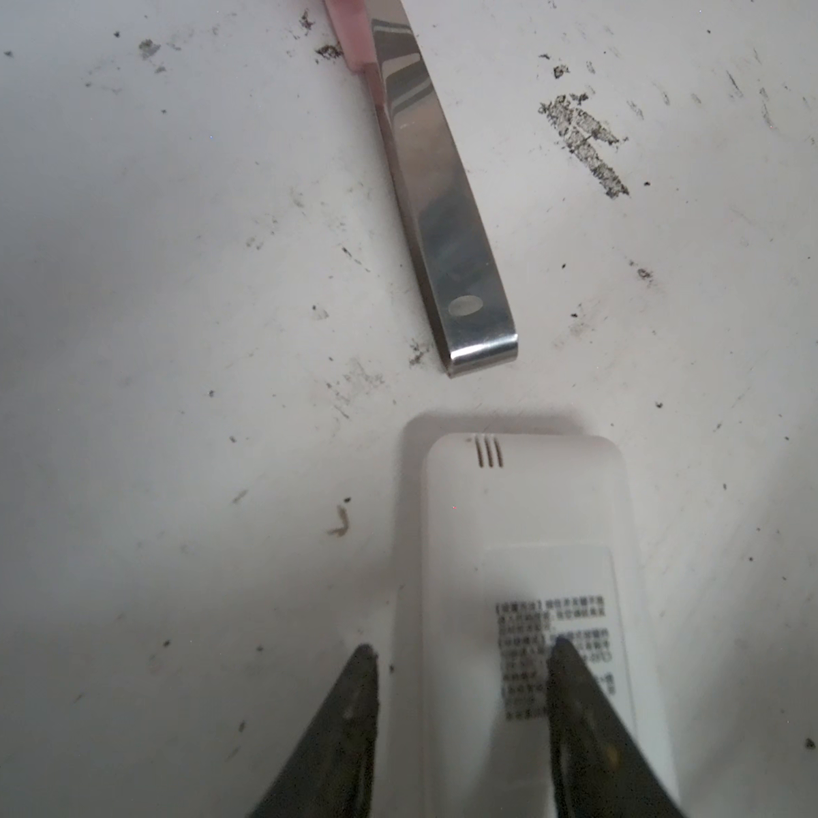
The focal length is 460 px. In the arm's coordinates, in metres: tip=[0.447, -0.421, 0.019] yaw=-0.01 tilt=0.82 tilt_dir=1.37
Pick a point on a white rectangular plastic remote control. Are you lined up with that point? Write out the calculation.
White rectangular plastic remote control: pixel (521, 540)
Going straight down, the gripper lands at: (454, 664)
Gap right in the image ≈ 0.015 m
Gap up in the image ≈ 0.023 m
Image right, in the arm's axes = (cos(yaw), sin(yaw)) = (cos(-0.01), sin(-0.01)) = (1.000, -0.010)
Image up, in the arm's axes = (-sin(yaw), cos(yaw)) = (0.010, 1.000)
Move = gap right · image right + gap up · image up = 0.015 · (1.000, -0.010) + 0.023 · (0.010, 1.000) = (0.015, 0.023) m
Goal = tip + move = (0.447, -0.421) + (0.015, 0.023) = (0.462, -0.398) m
Length of the move = √(0.015² + 0.023²) = 0.027 m
Lined up (within 0.02 m)? 0.027 ≥ 0.02, so no
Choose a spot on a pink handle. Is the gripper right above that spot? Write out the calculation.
Pink handle: pixel (446, 233)
Going straight down, the gripper lands at: (454, 664)
Gap right in the image ≈ -0.003 m
Gap up in the image ≈ 0.099 m
Image right, in the arm's axes = (cos(yaw), sin(yaw)) = (cos(-0.01), sin(-0.01)) = (1.000, -0.010)
Image up, in the arm's axes = (-sin(yaw), cos(yaw)) = (0.010, 1.000)
Move = gap right · image right + gap up · image up = -0.003 · (1.000, -0.010) + 0.099 · (0.010, 1.000) = (-0.002, 0.099) m
Goal = tip + move = (0.447, -0.421) + (-0.002, 0.099) = (0.445, -0.322) m
Length of the move = √((-0.002)² + 0.099²) = 0.099 m
Lined up (within 0.02 m)? 0.099 ≥ 0.02, so no
